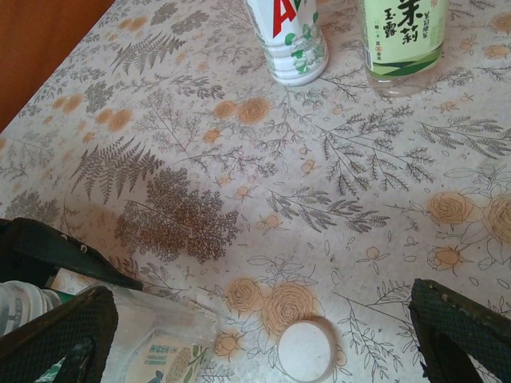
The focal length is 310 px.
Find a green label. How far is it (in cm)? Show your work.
Pixel: (403, 29)
Edges: (364, 39), (443, 39)
Size in pixels = 443 − 364 = 79 px
Physical size ≈ 6.0 cm
Depth = focal length × physical size / size in pixels = 310 × 6.0 / 79 = 23.5 cm
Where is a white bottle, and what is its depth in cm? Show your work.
Pixel: (288, 32)
Edges: (262, 45), (320, 31)
Size in pixels = √((320 − 262)² + (45 − 31)²) = 60 px
Physical size ≈ 6.0 cm
Depth = focal length × physical size / size in pixels = 310 × 6.0 / 60 = 31.0 cm
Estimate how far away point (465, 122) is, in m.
0.255
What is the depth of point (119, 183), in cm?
38.0
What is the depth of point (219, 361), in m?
0.237
